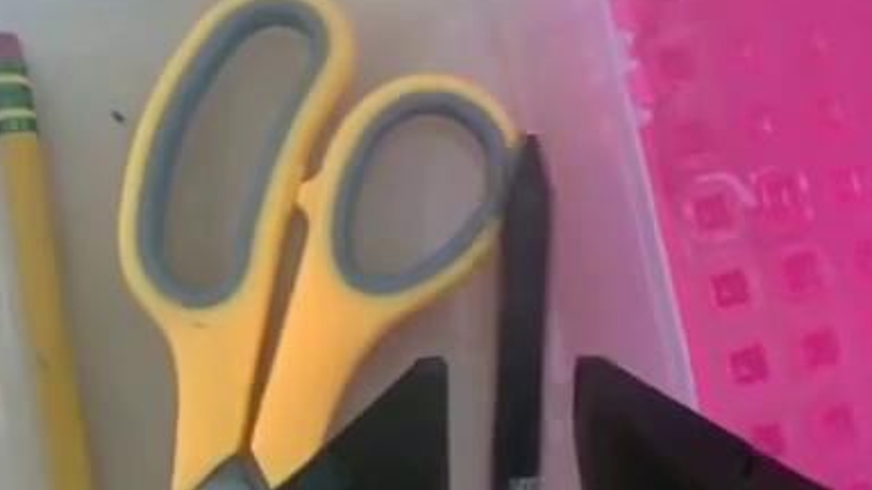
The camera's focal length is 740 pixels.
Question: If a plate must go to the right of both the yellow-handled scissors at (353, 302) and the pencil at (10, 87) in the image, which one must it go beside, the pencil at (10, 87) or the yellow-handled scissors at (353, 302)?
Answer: The yellow-handled scissors

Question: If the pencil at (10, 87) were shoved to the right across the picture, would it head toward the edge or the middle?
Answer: The middle

